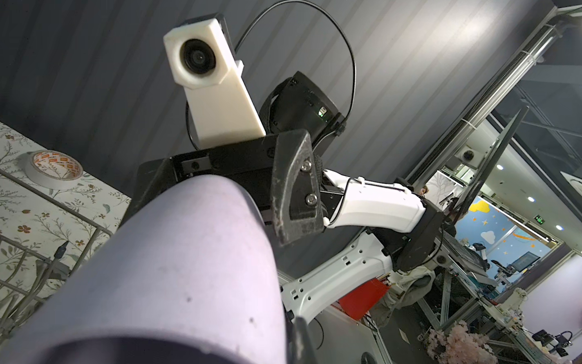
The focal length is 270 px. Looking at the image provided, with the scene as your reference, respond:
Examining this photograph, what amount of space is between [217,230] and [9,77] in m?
0.795

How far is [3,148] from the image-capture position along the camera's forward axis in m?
0.519

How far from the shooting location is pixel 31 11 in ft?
1.763

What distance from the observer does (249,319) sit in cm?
6.6

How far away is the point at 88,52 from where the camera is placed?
1.879 ft

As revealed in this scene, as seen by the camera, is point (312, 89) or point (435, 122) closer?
point (312, 89)

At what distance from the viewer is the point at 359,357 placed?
77.6 centimetres

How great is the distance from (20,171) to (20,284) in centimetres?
24.0

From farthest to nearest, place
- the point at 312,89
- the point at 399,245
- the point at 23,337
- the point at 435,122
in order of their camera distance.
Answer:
the point at 435,122
the point at 399,245
the point at 312,89
the point at 23,337

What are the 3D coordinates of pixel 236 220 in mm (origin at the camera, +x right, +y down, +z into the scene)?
(-20, 13, 102)

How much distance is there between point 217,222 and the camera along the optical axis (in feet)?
0.302

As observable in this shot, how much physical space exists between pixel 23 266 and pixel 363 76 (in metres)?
0.712

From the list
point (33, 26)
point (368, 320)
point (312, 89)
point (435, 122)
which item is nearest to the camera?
point (312, 89)

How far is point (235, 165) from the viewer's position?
196mm

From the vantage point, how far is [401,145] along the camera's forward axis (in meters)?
0.730

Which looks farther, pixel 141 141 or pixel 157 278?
pixel 141 141

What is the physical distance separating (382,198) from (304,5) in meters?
0.432

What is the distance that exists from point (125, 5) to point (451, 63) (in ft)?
2.412

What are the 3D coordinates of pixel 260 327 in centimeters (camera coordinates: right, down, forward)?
(-0.7, 3.3, 6.8)

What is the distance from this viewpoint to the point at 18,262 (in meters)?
0.396

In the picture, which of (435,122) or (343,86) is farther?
(435,122)

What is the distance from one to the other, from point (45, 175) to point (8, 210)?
87 millimetres

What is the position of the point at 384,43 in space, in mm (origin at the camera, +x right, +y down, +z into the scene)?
(213, -297, 630)
